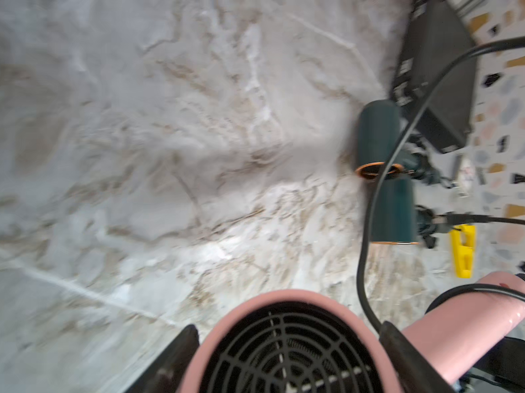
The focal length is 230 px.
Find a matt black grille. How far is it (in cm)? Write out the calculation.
Pixel: (289, 353)
Endpoints: (215, 351), (367, 351)
Apparent size = 367 - 215 = 152 px
Physical size ~ 4.8 cm
Distance = focal length * physical size / apparent size = 230 * 4.8 / 152 = 7.3 cm
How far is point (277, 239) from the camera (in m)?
0.331
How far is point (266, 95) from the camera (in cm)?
34.1
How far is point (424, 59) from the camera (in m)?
0.443
